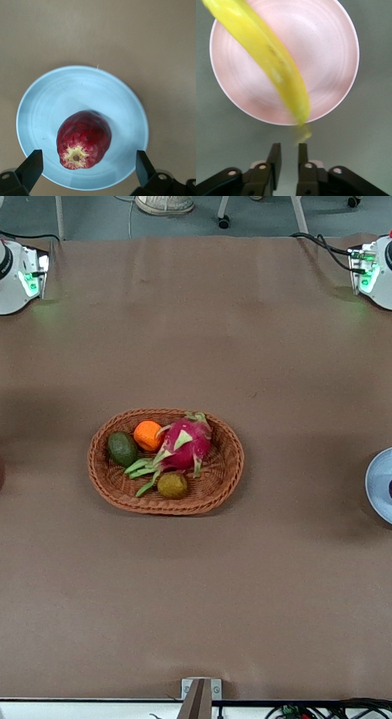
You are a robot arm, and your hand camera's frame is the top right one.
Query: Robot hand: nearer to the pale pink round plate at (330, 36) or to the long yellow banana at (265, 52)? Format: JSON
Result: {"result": "long yellow banana"}
